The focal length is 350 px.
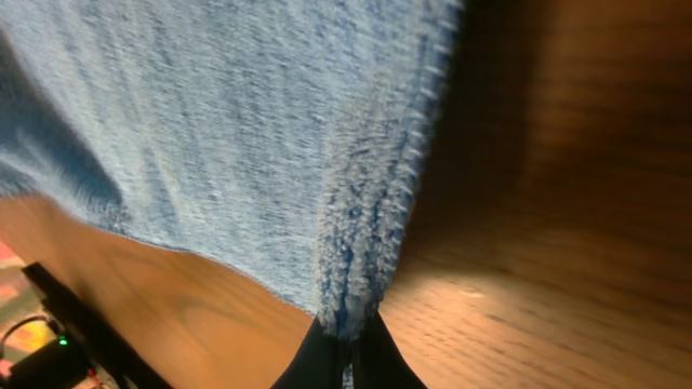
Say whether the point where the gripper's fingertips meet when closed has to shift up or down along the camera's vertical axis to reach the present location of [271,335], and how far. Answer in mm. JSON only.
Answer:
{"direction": "down", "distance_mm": 35}

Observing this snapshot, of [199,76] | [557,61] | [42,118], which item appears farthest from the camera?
[42,118]

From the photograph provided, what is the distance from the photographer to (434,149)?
3.17 inches

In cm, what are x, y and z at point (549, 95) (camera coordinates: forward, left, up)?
(6.3, -3.7, 1.8)

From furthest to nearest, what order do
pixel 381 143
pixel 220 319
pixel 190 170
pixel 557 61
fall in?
1. pixel 220 319
2. pixel 190 170
3. pixel 381 143
4. pixel 557 61

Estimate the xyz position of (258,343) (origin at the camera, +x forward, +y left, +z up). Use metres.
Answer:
(0.184, 0.044, -0.079)

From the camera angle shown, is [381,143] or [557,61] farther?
[381,143]

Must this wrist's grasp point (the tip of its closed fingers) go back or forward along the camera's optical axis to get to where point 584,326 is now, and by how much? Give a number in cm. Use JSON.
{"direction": "back", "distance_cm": 1.7}

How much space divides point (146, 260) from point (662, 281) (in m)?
0.255

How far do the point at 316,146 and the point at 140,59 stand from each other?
84 mm

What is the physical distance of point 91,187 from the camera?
0.208 meters

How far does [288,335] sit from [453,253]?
0.102m

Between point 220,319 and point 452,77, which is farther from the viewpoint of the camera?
point 220,319

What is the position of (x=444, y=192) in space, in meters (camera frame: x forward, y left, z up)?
(0.084, -0.024, 0.000)

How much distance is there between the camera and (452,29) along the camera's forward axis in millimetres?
67

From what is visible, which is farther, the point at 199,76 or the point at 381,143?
the point at 199,76

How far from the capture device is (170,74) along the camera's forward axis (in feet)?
0.400

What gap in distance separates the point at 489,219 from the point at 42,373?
1.758 feet

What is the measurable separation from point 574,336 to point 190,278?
0.185 metres

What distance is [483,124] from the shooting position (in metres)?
0.072

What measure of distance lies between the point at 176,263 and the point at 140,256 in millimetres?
55

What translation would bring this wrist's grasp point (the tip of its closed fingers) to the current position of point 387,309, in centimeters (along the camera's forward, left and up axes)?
(1.9, -1.5, -0.3)

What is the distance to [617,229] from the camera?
0.216 ft

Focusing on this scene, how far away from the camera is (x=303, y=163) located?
101mm

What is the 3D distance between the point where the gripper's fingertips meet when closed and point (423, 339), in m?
0.032

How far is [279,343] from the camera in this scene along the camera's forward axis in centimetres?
16.9

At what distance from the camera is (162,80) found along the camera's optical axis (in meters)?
0.126
